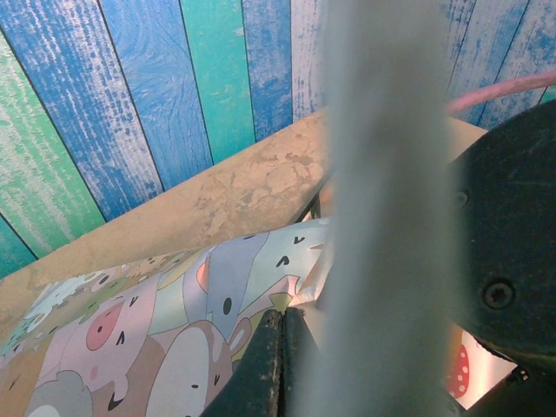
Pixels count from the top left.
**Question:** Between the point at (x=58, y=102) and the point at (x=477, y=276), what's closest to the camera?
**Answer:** the point at (x=477, y=276)

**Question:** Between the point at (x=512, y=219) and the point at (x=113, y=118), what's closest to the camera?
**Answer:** the point at (x=512, y=219)

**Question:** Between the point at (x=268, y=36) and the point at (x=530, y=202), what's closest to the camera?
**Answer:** the point at (x=530, y=202)

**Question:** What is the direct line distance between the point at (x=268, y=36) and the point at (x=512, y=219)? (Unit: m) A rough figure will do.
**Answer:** 0.54 m

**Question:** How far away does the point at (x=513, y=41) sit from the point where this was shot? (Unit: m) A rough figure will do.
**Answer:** 0.57 m

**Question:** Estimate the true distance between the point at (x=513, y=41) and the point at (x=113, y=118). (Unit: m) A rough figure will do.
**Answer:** 0.65 m

